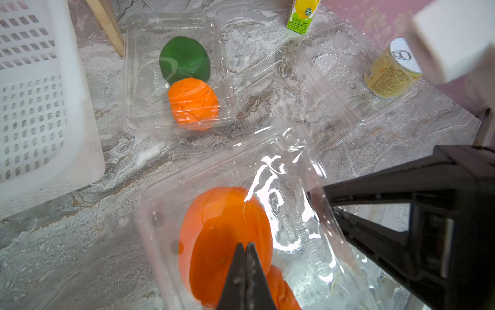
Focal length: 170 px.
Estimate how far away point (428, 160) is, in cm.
10.2
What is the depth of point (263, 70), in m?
0.325
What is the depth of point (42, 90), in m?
0.252
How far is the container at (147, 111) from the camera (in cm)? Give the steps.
True size ≈ 17.3 cm
Opposite edges: (124, 74), (229, 72)
Size in pixels = sqrt((229 - 124)^2 + (74 - 72)^2) = 105 px
Depth = focal length * true size / size in pixels = 170 * 17.3 / 105 = 28.0 cm
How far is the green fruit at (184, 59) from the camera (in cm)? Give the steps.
True size ≈ 6.9 cm
Opposite edges: (159, 61), (208, 58)
Size in pixels = sqrt((208 - 159)^2 + (61 - 58)^2) = 49 px
Depth = focal length * true size / size in pixels = 170 * 6.9 / 49 = 23.9 cm
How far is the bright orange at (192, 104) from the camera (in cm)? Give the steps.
True size ≈ 5.8 cm
Opposite edges: (172, 111), (216, 97)
Size in pixels = sqrt((216 - 172)^2 + (111 - 97)^2) = 46 px
Depth = focal length * true size / size in pixels = 170 * 5.8 / 46 = 21.4 cm
